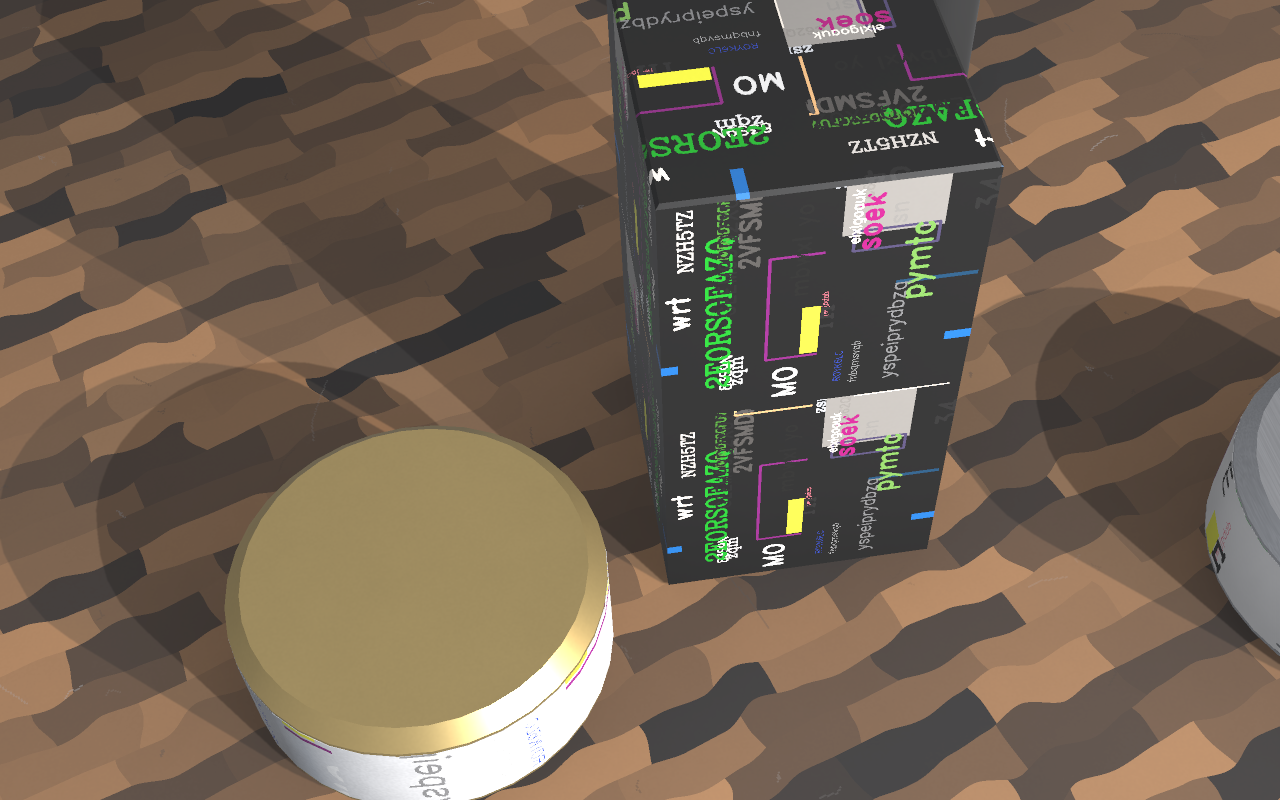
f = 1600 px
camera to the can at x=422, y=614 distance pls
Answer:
About 344 millimeters.
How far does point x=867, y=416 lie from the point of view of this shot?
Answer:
344 millimeters, roughly.
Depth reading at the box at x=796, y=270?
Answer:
It's 304 millimeters away.
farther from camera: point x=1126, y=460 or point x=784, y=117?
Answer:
Point x=1126, y=460 is further.
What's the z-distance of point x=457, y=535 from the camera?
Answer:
357 millimeters from the camera.
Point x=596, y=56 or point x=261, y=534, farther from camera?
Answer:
Point x=596, y=56 is the farther one.
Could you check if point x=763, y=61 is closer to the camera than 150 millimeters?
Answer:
no
